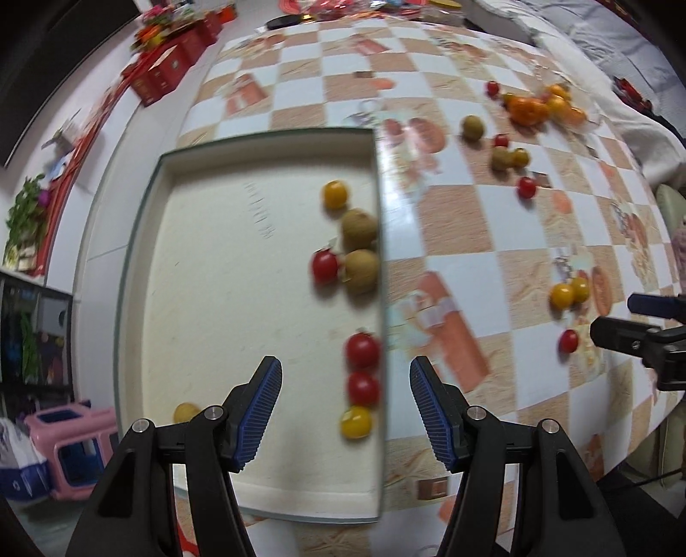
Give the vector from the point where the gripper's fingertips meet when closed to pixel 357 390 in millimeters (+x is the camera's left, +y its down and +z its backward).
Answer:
(-8, 27, -29)

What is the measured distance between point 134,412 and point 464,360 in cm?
27.6

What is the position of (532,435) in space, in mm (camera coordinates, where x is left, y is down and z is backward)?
(-61, 46, -61)

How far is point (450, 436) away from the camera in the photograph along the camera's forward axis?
0.218 ft

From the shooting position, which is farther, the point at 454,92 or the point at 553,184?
the point at 454,92

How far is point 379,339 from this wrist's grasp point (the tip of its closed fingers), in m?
0.056

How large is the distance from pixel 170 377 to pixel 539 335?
307mm

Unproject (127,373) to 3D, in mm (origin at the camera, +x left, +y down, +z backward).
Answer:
(182, 67, -157)

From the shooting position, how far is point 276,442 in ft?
0.542

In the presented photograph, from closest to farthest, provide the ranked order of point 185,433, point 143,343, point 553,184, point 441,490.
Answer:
point 185,433 < point 441,490 < point 143,343 < point 553,184

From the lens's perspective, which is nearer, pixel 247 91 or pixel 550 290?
pixel 550 290

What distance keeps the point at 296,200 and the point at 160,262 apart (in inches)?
5.43

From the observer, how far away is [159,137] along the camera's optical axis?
99.0 centimetres

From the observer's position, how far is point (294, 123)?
0.234 meters

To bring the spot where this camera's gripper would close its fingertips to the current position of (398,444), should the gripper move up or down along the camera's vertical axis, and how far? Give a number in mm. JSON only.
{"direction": "down", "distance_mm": 75}

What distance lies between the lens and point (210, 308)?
187 mm

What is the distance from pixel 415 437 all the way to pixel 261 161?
0.869ft

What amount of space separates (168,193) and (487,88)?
40.2 centimetres

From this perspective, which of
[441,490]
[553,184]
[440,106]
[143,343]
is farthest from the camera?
[440,106]

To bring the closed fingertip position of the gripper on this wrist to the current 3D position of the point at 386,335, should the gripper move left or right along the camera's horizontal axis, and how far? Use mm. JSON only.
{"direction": "right", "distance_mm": 26}

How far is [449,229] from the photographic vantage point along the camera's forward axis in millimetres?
199

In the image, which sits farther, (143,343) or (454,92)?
(454,92)

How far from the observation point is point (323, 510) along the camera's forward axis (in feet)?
0.445

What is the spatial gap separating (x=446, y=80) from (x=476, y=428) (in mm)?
376

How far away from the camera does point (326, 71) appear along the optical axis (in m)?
0.256

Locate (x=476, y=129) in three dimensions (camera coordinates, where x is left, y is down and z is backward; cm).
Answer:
(-12.9, -16.1, -20.1)

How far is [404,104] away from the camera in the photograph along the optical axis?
234 mm
